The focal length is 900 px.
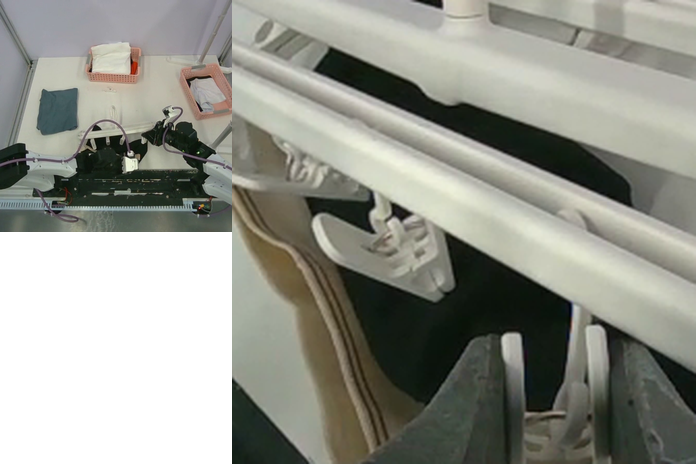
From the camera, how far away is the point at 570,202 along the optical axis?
6.68 inches

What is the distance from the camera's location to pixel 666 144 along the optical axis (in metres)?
0.20

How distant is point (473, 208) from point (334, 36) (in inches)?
5.48

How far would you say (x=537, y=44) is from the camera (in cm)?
24.2

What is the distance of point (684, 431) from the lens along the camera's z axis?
0.10 metres

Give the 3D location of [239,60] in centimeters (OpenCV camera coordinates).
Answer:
(-6.2, -4.8, 26.0)

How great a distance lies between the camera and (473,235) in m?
0.17

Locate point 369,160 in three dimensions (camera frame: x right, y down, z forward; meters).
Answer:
(-0.020, -0.015, 0.198)

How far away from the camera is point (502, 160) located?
0.19 metres

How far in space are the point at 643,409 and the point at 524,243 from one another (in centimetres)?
5.7

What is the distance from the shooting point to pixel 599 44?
315mm

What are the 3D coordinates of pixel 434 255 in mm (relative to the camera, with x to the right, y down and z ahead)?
(-7, 6, 242)

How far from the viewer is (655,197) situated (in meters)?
0.29

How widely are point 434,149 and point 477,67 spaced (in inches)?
1.98

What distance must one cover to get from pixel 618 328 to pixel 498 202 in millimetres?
37

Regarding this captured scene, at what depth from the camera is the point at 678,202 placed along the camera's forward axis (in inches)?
11.32
